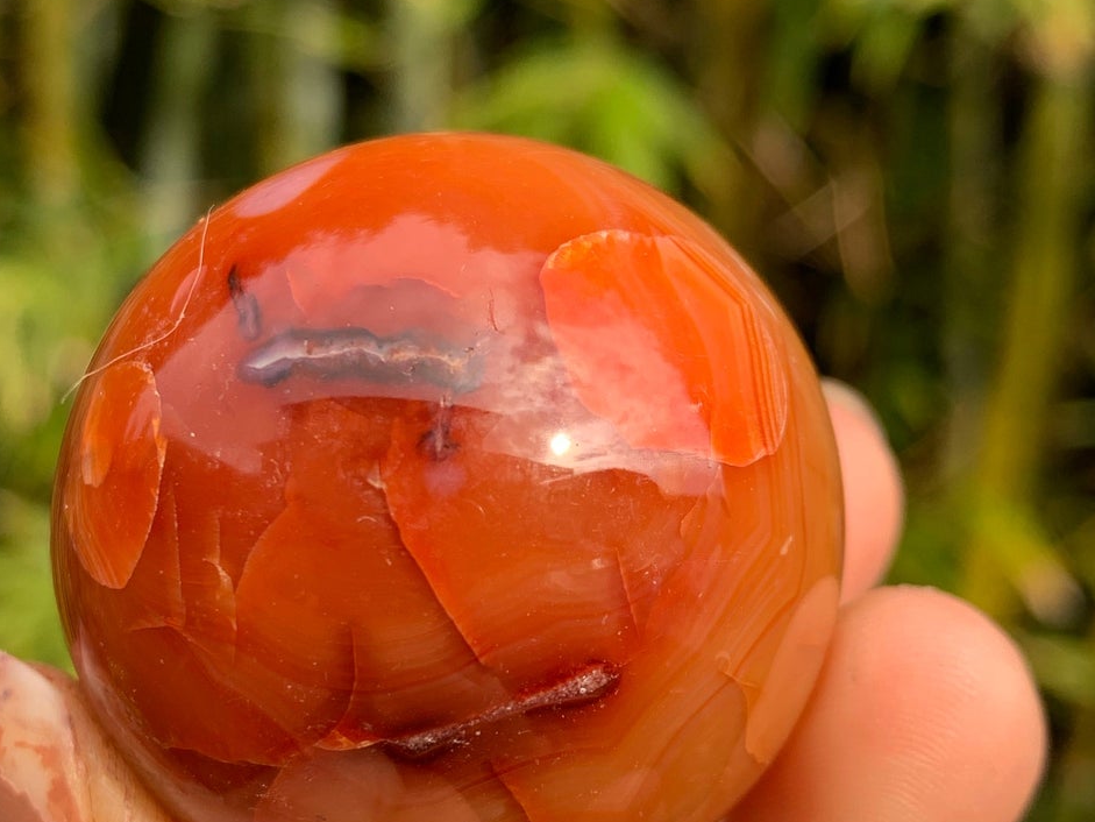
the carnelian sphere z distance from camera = 12.5 cm
